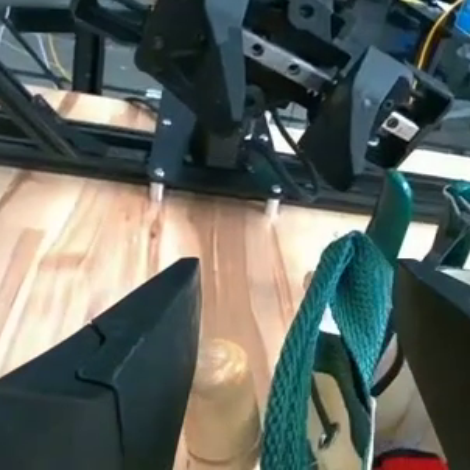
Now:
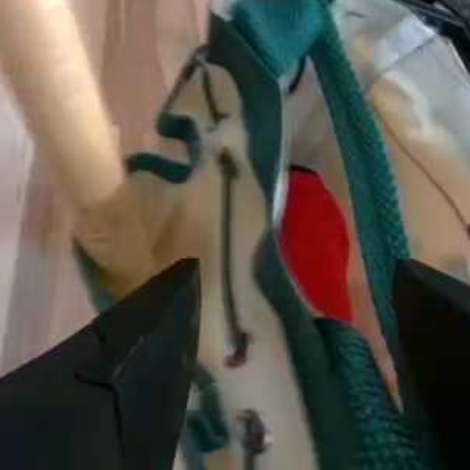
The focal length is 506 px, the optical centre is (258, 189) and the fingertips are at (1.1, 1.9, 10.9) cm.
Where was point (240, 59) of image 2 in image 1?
[341, 365]
